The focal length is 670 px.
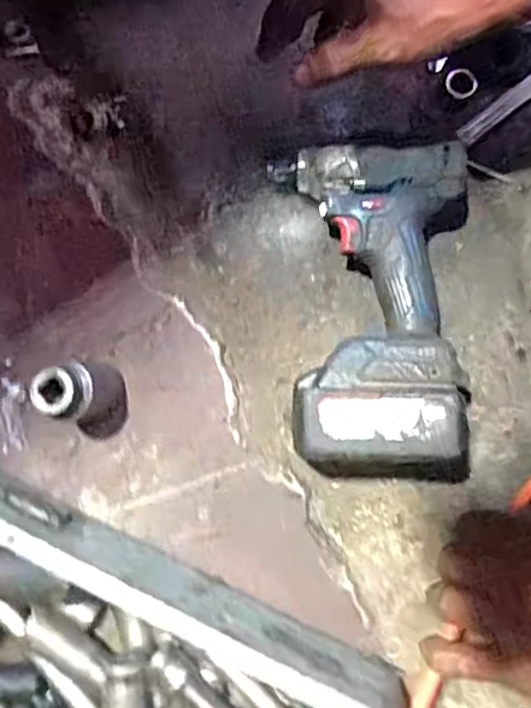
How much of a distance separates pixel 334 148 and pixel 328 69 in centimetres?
8.8

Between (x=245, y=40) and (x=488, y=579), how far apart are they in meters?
0.46

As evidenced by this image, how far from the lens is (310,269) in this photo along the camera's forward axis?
0.53 meters

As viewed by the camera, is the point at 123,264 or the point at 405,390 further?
the point at 123,264

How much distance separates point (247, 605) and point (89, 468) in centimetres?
15.1

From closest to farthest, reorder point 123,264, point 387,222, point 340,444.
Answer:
point 340,444
point 387,222
point 123,264

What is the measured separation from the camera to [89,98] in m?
0.55

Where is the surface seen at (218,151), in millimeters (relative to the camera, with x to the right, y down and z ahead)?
(-40, -172, 552)

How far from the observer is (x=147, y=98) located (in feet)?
1.83

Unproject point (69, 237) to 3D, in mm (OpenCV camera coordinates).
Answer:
(-157, -94, 541)

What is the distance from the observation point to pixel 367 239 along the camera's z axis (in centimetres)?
48.8

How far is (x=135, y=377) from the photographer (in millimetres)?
523

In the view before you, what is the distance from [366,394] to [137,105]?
318 millimetres

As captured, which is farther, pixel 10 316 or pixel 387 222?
pixel 10 316

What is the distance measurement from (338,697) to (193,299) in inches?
10.97

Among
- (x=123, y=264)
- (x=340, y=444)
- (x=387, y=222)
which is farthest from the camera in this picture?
(x=123, y=264)

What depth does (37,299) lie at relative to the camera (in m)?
0.54

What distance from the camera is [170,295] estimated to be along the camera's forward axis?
1.720 ft

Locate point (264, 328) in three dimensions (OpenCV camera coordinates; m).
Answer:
(-0.001, -0.021, 0.525)

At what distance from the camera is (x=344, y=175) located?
0.48 meters

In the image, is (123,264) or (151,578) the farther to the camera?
(123,264)

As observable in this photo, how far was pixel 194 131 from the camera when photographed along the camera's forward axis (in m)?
0.56

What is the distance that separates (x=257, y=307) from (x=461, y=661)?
0.27m
